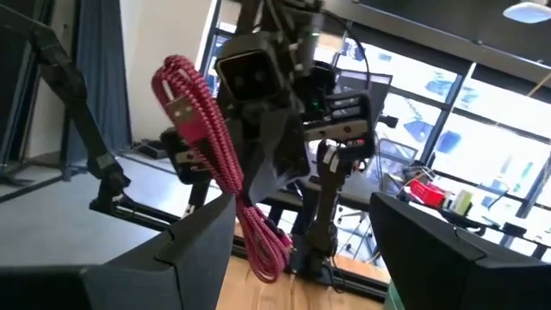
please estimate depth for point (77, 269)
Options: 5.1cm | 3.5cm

3.5cm

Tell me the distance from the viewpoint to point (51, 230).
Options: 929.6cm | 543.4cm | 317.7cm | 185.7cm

185.7cm

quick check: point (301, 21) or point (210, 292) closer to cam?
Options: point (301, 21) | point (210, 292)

point (210, 292)

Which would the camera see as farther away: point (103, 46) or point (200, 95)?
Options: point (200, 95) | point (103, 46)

point (103, 46)

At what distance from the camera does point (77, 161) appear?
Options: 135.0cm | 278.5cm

278.5cm

